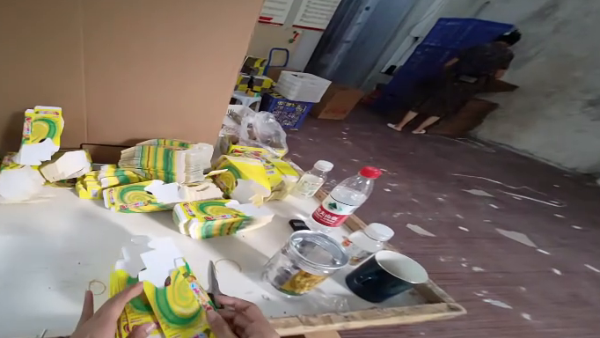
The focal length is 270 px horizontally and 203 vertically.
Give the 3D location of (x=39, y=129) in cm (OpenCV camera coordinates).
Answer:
(-50.7, -12.0, 41.5)

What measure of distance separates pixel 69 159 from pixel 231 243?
0.425 metres

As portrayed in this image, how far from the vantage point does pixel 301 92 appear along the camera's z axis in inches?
122.08

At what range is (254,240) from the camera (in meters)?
0.617

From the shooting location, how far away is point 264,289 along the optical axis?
50.1cm

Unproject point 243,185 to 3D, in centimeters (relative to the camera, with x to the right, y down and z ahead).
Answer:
(-11.6, 4.8, 63.1)

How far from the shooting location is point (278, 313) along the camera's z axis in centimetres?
47.2

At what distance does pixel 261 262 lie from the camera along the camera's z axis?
1.843ft

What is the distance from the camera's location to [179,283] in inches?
12.70

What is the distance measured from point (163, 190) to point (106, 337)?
1.148 feet

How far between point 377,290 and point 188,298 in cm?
37.5

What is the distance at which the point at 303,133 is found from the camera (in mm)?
3569

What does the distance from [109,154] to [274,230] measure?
1.639ft

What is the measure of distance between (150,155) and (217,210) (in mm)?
209

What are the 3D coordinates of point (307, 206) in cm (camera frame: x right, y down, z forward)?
(1.6, 13.4, 82.9)

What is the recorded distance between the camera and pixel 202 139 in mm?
729

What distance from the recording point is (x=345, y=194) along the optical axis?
679mm
